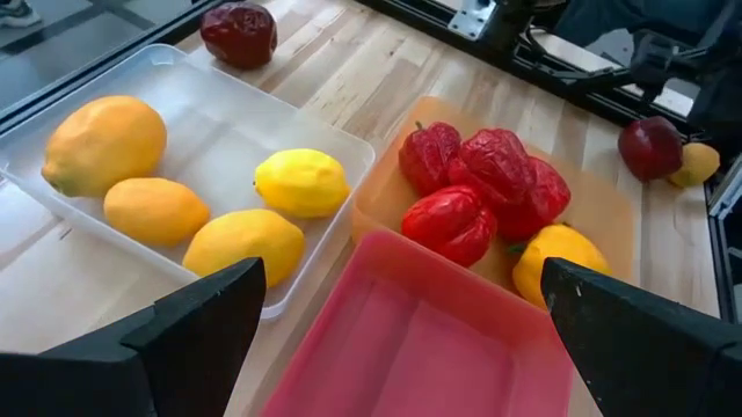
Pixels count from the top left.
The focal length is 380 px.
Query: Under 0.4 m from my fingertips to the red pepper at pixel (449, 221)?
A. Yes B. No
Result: A.
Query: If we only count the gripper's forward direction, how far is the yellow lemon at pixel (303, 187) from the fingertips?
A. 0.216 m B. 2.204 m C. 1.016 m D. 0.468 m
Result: A.
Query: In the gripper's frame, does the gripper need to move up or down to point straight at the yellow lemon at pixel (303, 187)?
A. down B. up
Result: A.
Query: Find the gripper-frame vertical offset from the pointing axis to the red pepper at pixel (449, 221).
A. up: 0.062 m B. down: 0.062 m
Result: B.
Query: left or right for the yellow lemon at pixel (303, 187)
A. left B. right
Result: A.
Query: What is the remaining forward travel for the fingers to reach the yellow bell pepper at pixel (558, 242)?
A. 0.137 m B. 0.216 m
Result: B.
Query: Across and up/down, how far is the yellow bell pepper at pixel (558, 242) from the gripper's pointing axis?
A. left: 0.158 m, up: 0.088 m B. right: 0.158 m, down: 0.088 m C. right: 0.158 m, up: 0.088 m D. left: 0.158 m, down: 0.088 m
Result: B.
